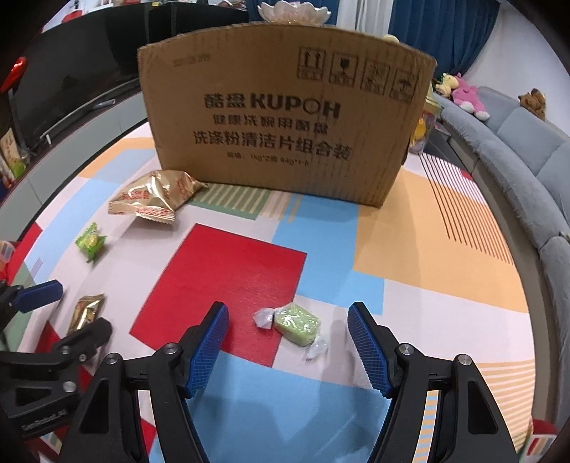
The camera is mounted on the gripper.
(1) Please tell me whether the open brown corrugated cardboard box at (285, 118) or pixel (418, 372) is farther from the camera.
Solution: The open brown corrugated cardboard box at (285, 118) lies farther out.
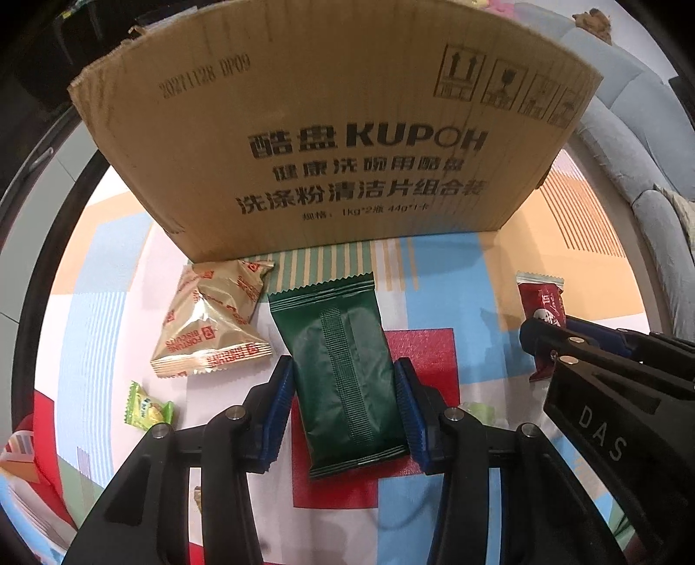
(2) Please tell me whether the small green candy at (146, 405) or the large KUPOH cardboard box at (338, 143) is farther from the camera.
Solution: The small green candy lies farther out.
